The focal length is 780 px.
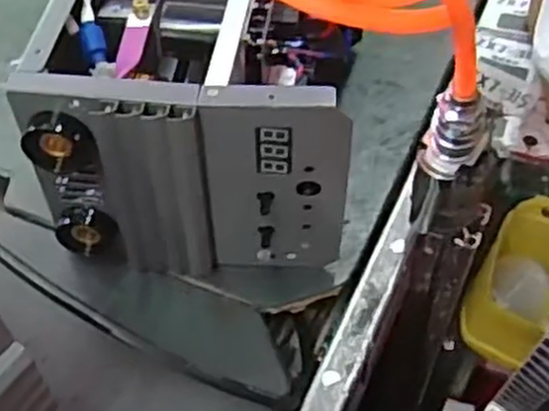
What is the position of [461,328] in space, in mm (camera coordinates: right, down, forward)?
(152, 101, 651)

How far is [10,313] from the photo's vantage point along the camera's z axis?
0.505m

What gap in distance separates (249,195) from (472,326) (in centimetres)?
26.8

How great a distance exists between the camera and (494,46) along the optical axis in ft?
2.145

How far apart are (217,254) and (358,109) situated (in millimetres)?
186

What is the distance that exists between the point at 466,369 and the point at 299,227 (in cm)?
46.9

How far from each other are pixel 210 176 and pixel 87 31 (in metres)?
0.121

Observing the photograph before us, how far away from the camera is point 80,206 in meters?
0.497

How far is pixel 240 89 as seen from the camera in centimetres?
40.8

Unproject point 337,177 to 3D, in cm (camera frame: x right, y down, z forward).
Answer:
(3.6, -1.6, 45.0)

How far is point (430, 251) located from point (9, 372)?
0.338 meters

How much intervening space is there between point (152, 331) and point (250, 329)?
0.208ft

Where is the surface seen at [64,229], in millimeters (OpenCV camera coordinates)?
(-137, 16, 497)

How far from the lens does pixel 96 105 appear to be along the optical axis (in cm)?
41.3

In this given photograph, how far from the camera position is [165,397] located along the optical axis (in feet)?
1.521

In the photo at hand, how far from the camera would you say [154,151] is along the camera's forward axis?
418 mm

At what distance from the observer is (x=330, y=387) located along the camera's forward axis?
47.3cm

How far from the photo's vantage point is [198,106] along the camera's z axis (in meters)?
0.407
